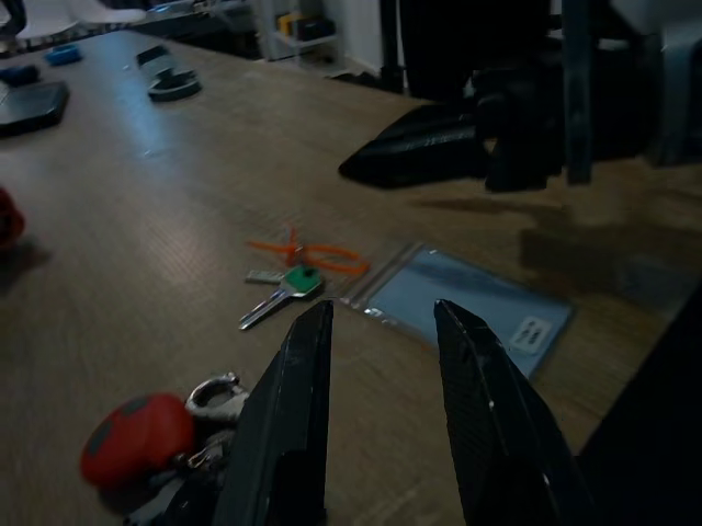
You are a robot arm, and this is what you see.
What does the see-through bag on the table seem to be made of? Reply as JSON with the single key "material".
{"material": "plastic"}
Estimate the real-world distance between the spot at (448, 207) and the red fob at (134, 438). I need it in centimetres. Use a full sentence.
The distance from the spot at (448, 207) to the red fob at (134, 438) is 23 centimeters.
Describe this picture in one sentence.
A dim view from a gripper over a wooden-looking table shows keys with an orange tie, a clear plastic bag, a red object with a metal clip, and another black gripper reaching in from the right.
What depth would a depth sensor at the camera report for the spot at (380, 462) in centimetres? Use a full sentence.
Looking through the camera, the spot at (380, 462) is about 17 centimeters away.
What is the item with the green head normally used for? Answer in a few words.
Opening a lock.
